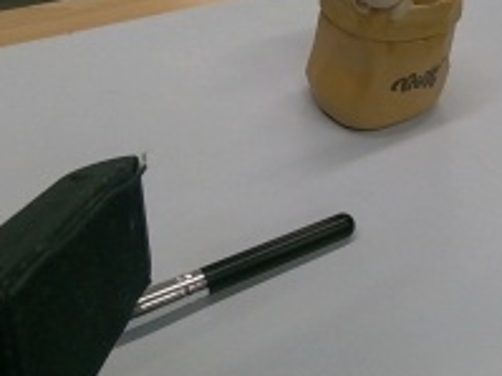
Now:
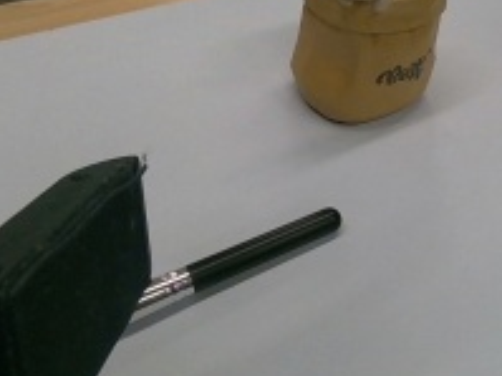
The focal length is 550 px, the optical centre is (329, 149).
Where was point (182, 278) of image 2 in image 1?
[196, 281]
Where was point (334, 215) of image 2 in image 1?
[347, 221]
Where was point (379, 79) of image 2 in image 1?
[394, 86]
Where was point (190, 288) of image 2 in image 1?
[204, 291]
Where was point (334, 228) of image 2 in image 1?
[347, 233]
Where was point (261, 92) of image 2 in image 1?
[275, 97]
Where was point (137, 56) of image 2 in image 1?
[154, 60]
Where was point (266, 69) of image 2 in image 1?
[280, 75]
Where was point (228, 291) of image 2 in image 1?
[241, 294]
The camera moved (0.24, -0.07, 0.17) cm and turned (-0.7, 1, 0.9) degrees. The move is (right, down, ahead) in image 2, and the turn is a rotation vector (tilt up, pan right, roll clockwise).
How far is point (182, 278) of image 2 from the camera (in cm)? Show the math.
Same point in image 1: (196, 281)
Lens distortion: small
Without the rotation = (196, 281) rotated by (0.7, -1, -0.9) degrees = (188, 277)
Disparity in x = 188 - 182 = 6 px, too small to triangulate
Depth ≈ 22.0 cm
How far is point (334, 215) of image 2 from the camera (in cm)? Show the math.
Same point in image 1: (347, 221)
Lens distortion: small
Without the rotation = (347, 221) rotated by (0.7, -1, -0.9) degrees = (338, 214)
Disparity in x = 338 - 334 = 4 px, too small to triangulate
Depth ≈ 25.4 cm
